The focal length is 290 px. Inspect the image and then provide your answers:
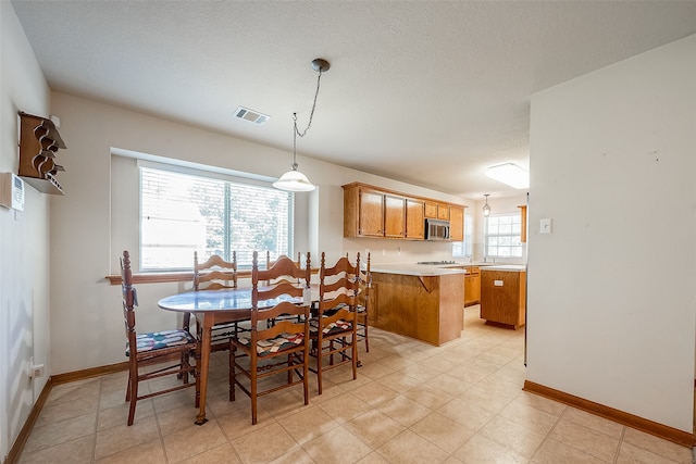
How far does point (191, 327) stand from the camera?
3514 mm

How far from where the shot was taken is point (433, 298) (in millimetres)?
3537

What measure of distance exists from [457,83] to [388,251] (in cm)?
351

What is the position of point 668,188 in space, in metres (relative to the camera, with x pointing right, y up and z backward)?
(2.08, 0.28, -1.88)

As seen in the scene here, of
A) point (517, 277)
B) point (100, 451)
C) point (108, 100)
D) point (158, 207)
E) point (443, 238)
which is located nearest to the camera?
point (100, 451)

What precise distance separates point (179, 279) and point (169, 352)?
3.99ft

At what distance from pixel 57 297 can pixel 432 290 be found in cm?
370

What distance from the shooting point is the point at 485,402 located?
2.25 metres

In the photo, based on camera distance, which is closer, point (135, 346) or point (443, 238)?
point (135, 346)

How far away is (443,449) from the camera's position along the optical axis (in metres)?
1.71

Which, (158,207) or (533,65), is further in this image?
(158,207)

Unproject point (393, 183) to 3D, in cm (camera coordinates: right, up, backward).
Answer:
(85, 92, -543)

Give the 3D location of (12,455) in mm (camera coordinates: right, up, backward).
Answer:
(-1831, -1223, -1579)

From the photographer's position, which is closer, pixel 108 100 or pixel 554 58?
pixel 554 58

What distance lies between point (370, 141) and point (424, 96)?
1.19m

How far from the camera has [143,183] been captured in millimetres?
3113

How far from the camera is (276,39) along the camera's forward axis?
188 centimetres

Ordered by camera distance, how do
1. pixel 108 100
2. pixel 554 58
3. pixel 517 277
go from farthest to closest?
pixel 517 277 > pixel 108 100 > pixel 554 58

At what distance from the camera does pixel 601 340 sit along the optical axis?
211 centimetres

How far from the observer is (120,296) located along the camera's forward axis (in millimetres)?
2783

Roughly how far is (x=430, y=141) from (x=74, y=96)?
12.0ft

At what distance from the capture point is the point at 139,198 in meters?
3.08

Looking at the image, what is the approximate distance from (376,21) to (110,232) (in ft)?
9.76
